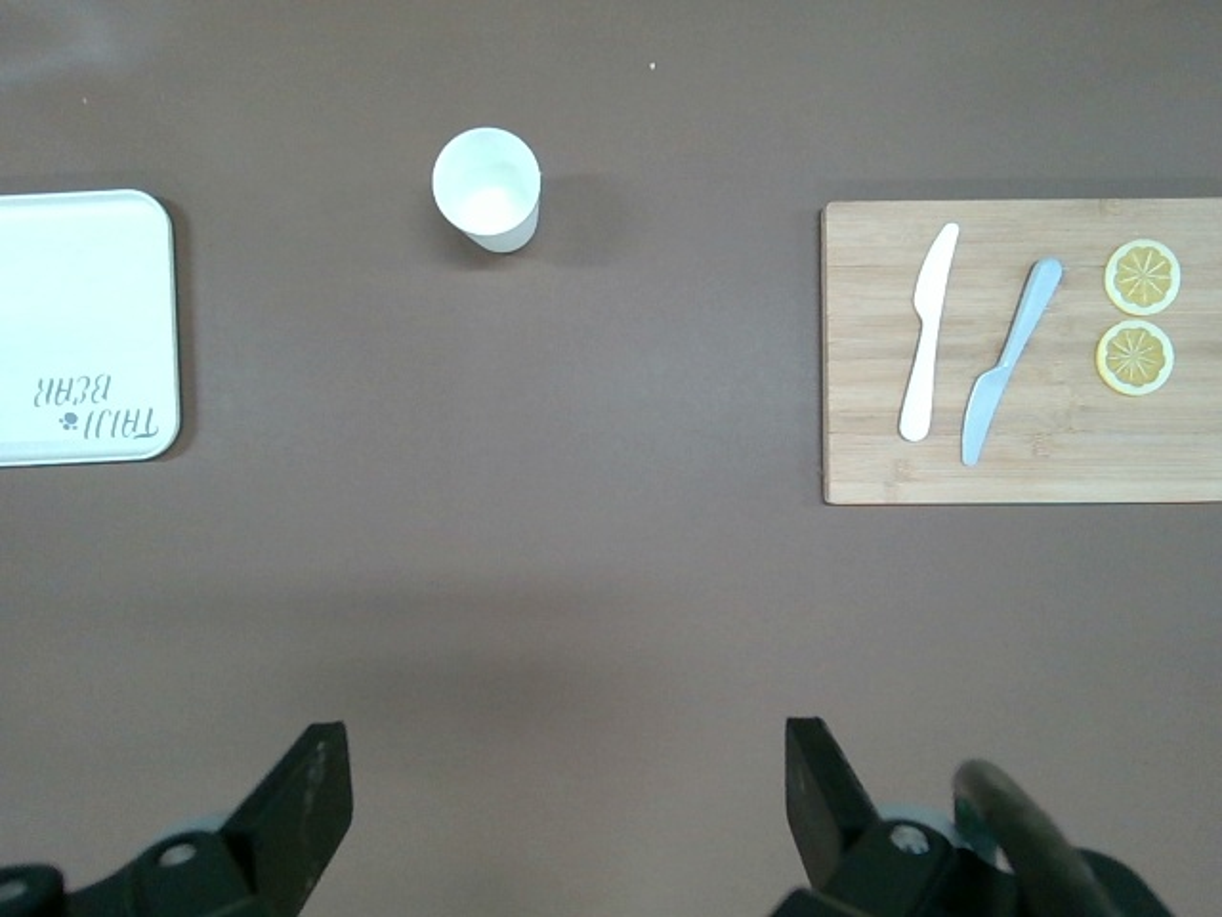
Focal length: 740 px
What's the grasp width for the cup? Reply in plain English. It's about 0.084m across.
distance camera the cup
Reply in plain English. Maybe 0.573m.
